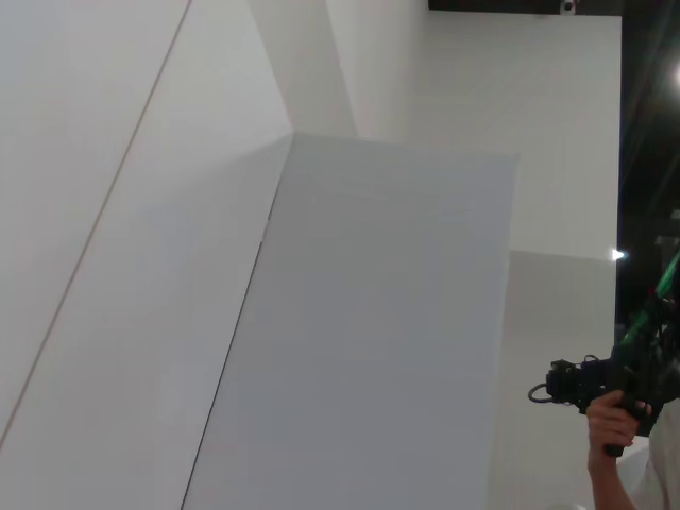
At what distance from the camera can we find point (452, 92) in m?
2.400

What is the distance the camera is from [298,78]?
116.1 centimetres

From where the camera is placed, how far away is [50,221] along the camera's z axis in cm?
55.4

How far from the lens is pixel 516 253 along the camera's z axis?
2110mm

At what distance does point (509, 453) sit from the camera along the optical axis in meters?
1.854

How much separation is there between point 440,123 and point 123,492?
1.899 meters

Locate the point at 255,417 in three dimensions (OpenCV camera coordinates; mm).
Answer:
(-108, 221, 903)

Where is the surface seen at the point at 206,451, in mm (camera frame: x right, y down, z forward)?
(-172, 263, 888)

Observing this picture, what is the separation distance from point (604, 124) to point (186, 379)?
6.411 ft

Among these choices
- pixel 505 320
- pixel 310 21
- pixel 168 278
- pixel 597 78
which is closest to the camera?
pixel 168 278

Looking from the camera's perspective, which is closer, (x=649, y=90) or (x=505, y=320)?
(x=505, y=320)

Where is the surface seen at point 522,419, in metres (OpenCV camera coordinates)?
(0.549, 0.468, 1.890)

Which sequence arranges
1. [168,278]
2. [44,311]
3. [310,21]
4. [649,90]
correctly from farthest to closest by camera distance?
1. [649,90]
2. [310,21]
3. [168,278]
4. [44,311]

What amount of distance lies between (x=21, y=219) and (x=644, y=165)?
4566 millimetres

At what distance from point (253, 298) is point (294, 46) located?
0.460 metres

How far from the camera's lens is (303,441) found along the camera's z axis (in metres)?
0.882

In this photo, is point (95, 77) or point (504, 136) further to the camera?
point (504, 136)

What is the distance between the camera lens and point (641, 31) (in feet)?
11.303

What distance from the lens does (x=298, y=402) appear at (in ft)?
2.977

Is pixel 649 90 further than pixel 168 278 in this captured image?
Yes

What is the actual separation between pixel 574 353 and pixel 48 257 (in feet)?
5.659

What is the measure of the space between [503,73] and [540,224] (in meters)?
0.640

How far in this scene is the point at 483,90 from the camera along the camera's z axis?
7.858ft
